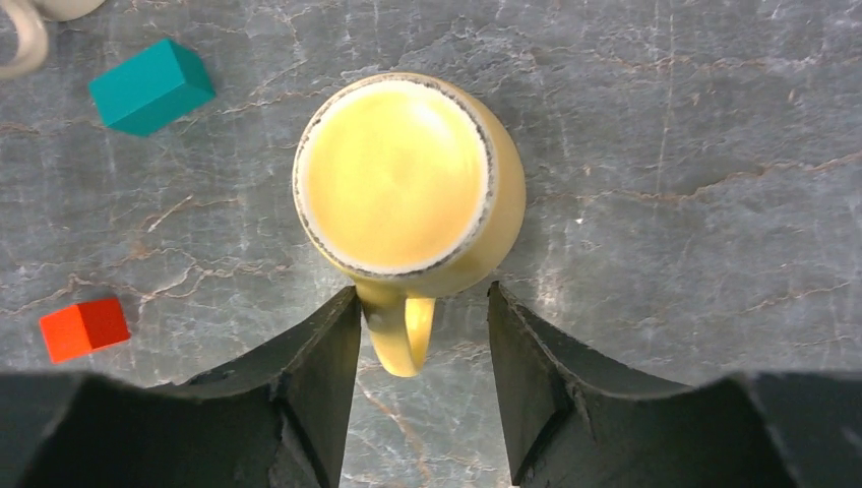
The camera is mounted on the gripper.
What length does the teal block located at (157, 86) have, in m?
approximately 0.056 metres
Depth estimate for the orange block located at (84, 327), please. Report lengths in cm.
approximately 22.3 centimetres
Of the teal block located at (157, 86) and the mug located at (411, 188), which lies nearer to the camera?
the mug
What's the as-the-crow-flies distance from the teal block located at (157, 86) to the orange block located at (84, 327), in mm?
approximately 128 millimetres
